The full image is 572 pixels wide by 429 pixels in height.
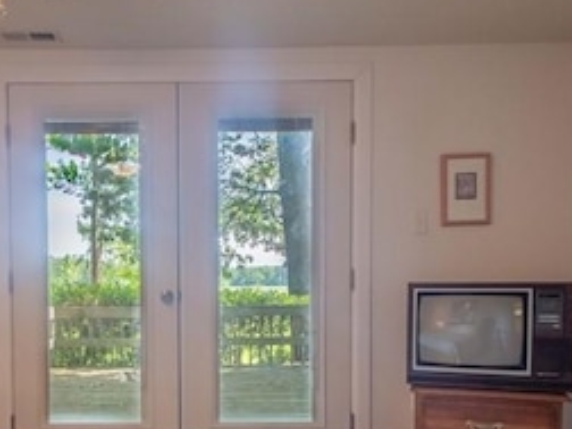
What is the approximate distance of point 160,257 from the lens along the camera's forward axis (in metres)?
2.89

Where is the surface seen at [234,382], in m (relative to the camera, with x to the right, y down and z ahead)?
(-0.29, 0.92, 2.91)

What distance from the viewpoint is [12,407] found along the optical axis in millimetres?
2649

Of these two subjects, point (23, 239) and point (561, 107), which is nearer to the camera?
point (23, 239)

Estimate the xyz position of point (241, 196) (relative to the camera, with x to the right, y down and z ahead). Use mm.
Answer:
(-264, -77, 3042)

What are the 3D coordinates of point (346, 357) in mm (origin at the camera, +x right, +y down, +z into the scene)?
(300, 788, 3032)

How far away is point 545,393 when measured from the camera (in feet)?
8.37

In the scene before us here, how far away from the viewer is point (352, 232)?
10.3 feet

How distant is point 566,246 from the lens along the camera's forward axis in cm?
332

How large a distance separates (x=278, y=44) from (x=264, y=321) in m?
1.44

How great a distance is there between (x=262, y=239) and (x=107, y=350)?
3.37 feet

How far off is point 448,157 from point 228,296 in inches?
54.3

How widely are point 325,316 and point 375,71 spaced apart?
132 cm

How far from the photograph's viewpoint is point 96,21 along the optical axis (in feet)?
8.81

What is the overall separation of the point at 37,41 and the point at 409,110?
197cm

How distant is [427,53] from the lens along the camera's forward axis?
3315mm

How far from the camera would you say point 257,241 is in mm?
3036

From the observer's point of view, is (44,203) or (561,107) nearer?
(44,203)

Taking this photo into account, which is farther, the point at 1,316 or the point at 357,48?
the point at 357,48

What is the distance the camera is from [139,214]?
9.57 feet

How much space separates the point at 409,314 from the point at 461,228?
0.71 meters
